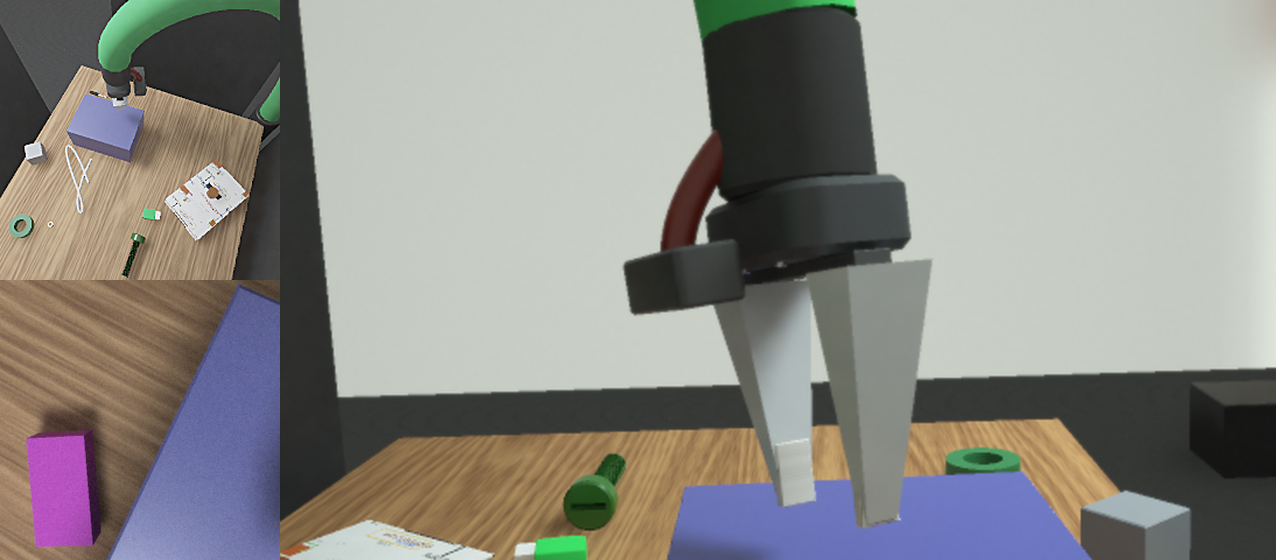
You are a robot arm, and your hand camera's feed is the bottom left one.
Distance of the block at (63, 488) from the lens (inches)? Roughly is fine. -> Maybe 8 in.
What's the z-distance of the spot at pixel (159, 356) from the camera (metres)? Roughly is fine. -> The camera is 0.21 m from the spot at pixel (159, 356).
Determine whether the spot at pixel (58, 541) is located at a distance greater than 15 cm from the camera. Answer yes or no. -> yes
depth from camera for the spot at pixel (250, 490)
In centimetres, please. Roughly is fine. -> 11 cm.
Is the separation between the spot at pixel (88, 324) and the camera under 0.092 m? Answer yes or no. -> no
